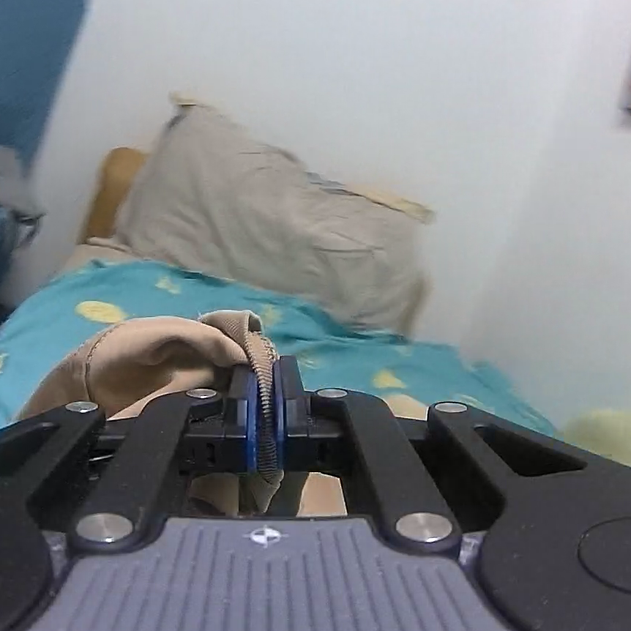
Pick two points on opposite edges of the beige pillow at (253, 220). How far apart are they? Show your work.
True size ~ 68.5 cm
Edges: (142, 165), (415, 301)
Apparent size = sqrt((415 - 142)**2 + (301 - 165)**2) = 305 px
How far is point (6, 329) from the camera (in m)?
0.623
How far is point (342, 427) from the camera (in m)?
0.099
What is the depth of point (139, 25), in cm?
120.4
